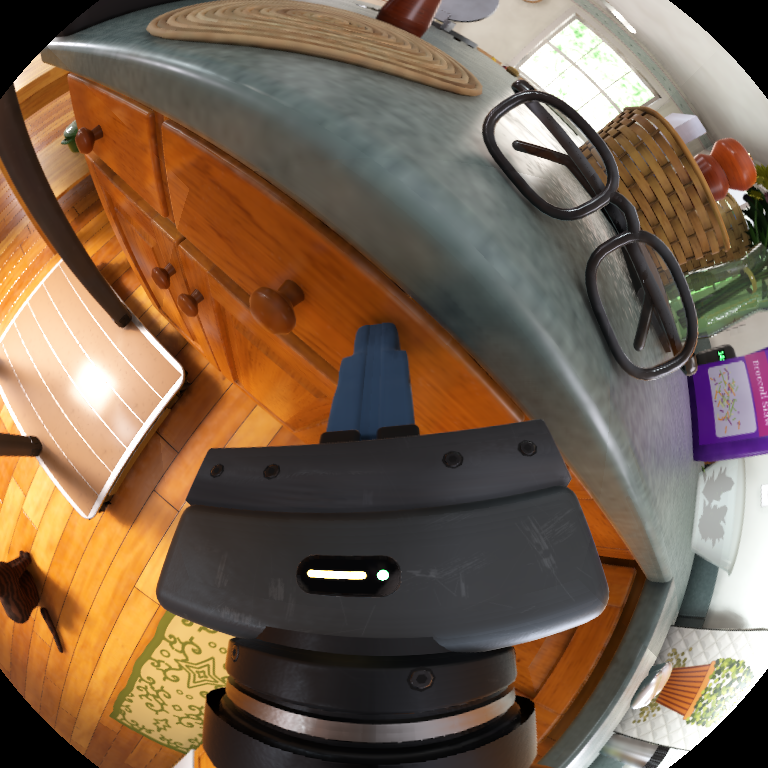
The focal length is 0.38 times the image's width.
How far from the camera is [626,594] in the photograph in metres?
0.192

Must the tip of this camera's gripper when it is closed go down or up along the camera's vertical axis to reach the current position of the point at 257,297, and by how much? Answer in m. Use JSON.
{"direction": "up", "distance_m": 0.029}

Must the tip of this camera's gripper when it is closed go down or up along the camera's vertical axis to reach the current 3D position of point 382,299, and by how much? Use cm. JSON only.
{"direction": "up", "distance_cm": 2.1}

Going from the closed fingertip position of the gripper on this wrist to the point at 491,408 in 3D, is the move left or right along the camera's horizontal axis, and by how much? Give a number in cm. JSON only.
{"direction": "right", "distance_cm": 6.3}

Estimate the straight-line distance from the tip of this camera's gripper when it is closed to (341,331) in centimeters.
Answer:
3.9

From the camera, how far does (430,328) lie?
5.27 inches

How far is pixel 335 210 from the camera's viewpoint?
0.242 feet

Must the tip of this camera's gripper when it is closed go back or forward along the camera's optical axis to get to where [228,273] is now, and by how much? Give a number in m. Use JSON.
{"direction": "forward", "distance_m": 0.049}

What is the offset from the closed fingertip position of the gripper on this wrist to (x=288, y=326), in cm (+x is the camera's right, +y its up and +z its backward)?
(-5.3, 1.3, -0.5)

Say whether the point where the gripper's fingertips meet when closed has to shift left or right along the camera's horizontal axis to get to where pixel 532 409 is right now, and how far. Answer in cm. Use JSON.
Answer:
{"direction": "right", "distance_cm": 5.7}

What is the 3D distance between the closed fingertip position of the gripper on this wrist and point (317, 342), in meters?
0.077

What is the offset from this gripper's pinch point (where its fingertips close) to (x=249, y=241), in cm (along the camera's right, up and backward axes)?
(-8.2, 6.9, 0.1)

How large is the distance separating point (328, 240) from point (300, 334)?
108 millimetres

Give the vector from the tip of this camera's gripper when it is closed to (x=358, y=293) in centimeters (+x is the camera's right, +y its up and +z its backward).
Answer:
(-1.1, 2.6, 1.3)

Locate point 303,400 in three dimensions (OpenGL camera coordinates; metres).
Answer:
(-0.111, -0.023, -0.387)

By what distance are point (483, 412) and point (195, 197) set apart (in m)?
0.238

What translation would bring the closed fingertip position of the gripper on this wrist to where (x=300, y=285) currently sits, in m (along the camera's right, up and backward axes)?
(-0.048, 0.040, -0.009)

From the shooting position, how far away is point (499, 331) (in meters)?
0.079

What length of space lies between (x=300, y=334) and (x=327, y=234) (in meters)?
0.109

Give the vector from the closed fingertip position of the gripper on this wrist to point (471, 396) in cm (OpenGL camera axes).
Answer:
(5.1, -2.7, -0.4)
